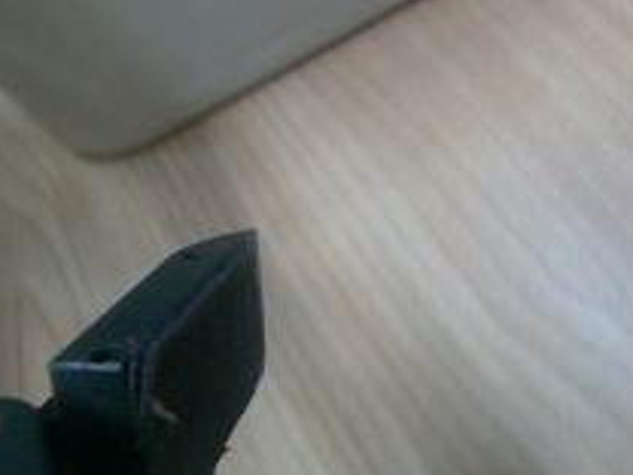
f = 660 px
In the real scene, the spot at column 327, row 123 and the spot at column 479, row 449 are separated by 115 millimeters, point to point.
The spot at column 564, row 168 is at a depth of 181 millimeters.
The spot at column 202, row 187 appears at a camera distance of 217 millimeters.
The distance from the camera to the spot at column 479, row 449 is 147 millimeters.
